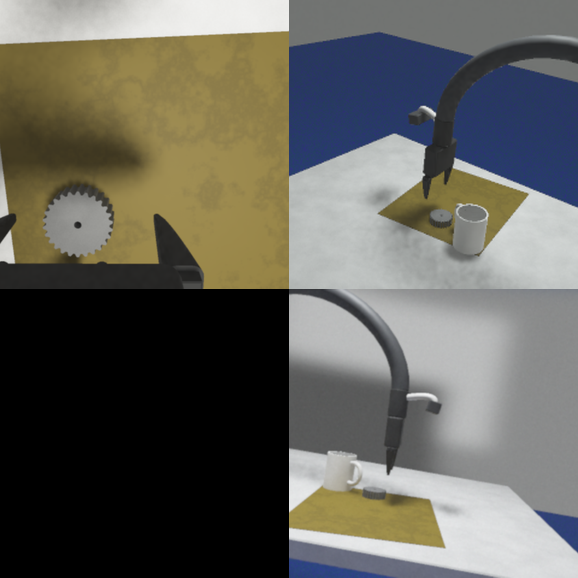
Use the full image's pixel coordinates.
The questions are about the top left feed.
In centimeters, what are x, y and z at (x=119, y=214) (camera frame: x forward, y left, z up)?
(21.9, 2.1, -5.7)

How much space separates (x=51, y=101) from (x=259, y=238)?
20.0 cm

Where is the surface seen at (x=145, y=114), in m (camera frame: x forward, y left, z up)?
(0.205, -0.001, 0.023)

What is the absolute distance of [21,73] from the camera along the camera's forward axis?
19.5 cm

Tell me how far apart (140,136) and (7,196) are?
0.117 meters

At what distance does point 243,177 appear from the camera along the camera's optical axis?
218 mm

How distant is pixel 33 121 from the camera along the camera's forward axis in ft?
0.664

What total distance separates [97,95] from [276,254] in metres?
0.197

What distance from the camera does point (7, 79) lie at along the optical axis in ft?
0.642

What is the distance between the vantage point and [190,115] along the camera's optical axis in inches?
8.14

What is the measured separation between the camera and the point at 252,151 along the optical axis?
8.43 inches

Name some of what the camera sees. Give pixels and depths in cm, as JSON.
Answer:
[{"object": "gear", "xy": [84, 211], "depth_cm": 19.9}]

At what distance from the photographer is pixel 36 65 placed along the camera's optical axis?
0.640 ft

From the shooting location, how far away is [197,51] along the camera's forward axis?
198 millimetres
